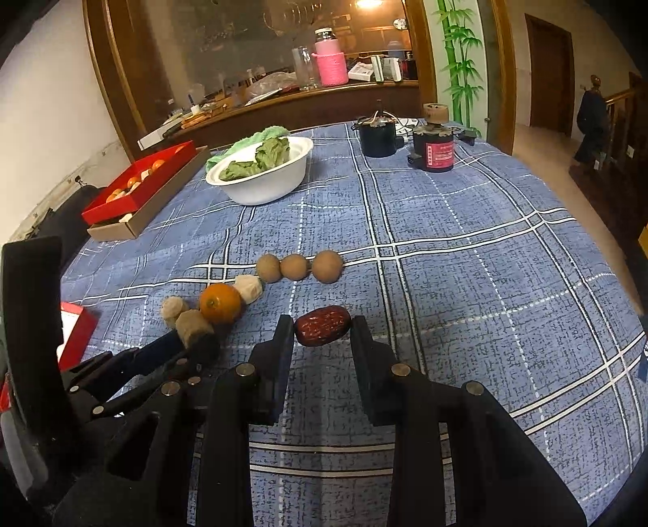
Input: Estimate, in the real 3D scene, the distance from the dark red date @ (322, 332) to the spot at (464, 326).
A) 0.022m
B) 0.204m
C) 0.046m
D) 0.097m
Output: D
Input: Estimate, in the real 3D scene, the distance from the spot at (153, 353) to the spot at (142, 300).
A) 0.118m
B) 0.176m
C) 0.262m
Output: A
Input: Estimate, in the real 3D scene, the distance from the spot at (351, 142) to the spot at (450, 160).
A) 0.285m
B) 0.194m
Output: B
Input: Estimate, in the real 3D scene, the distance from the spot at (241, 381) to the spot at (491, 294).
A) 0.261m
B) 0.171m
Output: B
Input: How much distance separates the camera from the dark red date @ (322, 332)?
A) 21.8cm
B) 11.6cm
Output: B
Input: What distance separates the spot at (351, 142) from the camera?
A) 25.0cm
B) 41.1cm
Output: B
